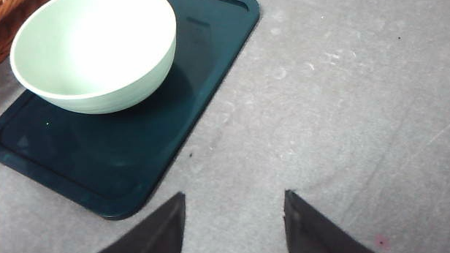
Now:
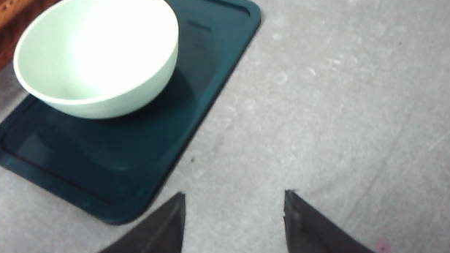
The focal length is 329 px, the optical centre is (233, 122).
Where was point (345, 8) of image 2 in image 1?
[344, 2]
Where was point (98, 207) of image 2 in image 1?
[96, 202]
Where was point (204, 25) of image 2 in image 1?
[202, 20]
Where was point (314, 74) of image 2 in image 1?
[313, 69]
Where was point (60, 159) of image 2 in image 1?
[58, 155]
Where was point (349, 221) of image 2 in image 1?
[348, 215]
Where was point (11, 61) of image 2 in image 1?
[8, 57]
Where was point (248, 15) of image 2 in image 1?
[247, 10]
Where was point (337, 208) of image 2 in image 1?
[336, 202]
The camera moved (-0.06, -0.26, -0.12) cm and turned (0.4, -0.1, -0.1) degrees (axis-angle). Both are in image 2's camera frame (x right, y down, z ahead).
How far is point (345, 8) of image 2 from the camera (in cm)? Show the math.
In image 1: (344, 2)
Lens distortion: small
Corrected for the turn = (344, 2) rotated by (-0.4, 0.1, 0.1) degrees = (345, 5)
Disparity in y = 5 - 8 = -3 px, too small to triangulate
Depth by eye: about 36.9 cm
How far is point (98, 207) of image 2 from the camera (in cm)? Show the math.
In image 1: (96, 202)
Lens distortion: small
Corrected for the turn = (96, 202) rotated by (-0.4, 0.1, 0.1) degrees = (96, 204)
Disparity in y = 204 - 207 = -3 px, too small to triangulate
Depth by eye: about 25.4 cm
